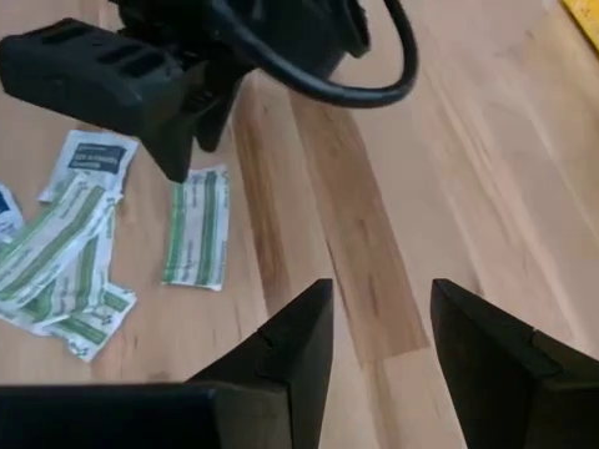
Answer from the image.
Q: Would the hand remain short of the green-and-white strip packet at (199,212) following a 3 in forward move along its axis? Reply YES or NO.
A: YES
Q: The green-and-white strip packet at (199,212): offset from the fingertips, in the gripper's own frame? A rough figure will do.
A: In gripper coordinates, the offset from the fingertips to the green-and-white strip packet at (199,212) is 10 cm left, 3 cm down and 15 cm forward.
